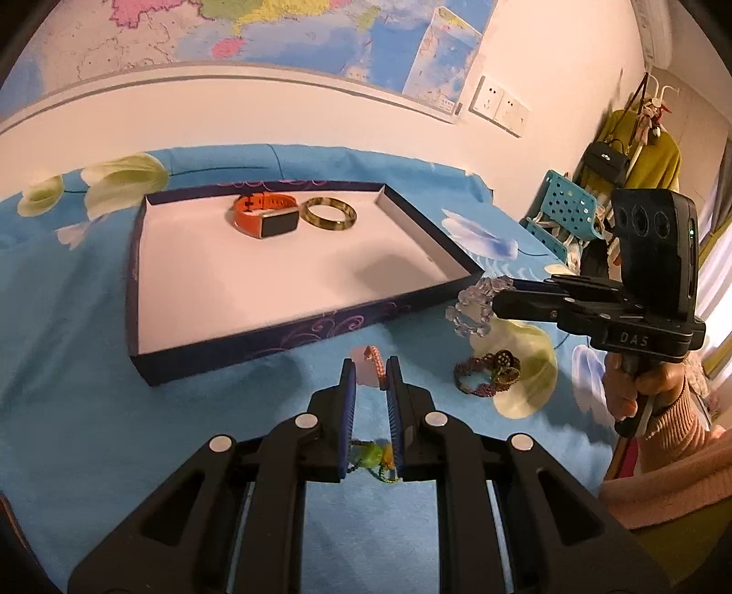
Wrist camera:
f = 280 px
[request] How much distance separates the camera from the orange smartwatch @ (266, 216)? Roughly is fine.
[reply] around 9 inches
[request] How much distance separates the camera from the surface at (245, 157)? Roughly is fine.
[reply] around 12 inches
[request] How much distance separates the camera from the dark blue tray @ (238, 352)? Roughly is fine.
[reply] around 6 inches
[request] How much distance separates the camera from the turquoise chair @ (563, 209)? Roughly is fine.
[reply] around 32 inches
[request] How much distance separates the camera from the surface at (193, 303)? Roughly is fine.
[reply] around 7 inches
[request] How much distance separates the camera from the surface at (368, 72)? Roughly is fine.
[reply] around 12 inches
